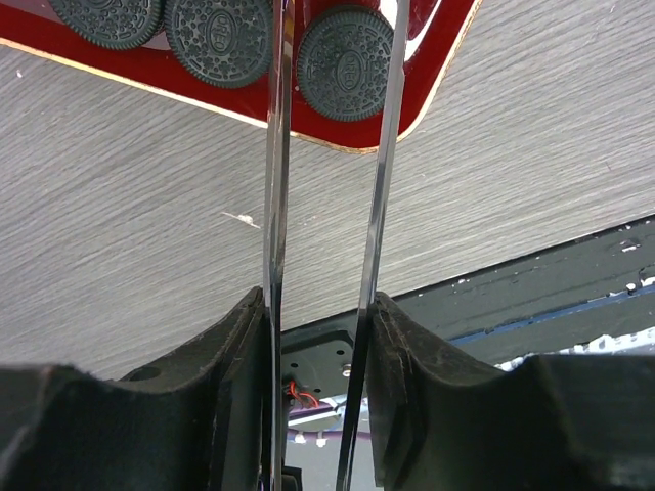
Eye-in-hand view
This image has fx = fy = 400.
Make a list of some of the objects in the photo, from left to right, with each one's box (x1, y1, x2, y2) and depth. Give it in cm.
1. red tray: [0, 0, 481, 153]; 16.4 cm
2. dark chocolate sandwich cookie: [49, 0, 163, 50]; 15.9 cm
3. dark chocolate sandwich cookie: [165, 0, 273, 88]; 16.2 cm
4. dark chocolate sandwich cookie: [297, 6, 393, 122]; 16.6 cm

